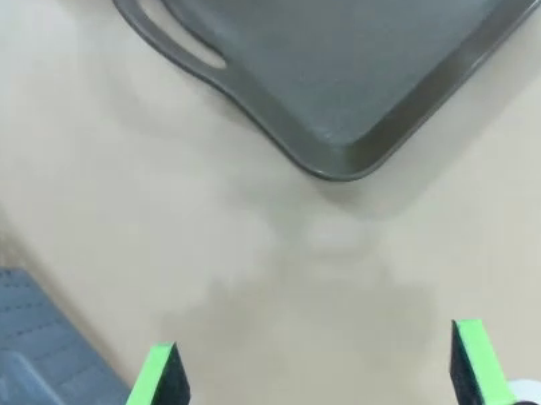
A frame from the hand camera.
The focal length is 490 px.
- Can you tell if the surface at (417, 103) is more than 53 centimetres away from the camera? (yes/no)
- no
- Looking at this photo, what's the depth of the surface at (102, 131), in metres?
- Its depth is about 0.289 metres.
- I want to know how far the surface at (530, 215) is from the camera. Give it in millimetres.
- Roughly 273 millimetres from the viewpoint.
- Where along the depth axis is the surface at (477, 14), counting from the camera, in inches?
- That's 10.8 inches.
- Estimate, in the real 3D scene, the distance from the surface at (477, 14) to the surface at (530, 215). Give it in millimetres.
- approx 132 millimetres
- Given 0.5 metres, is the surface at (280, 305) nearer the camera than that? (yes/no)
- yes
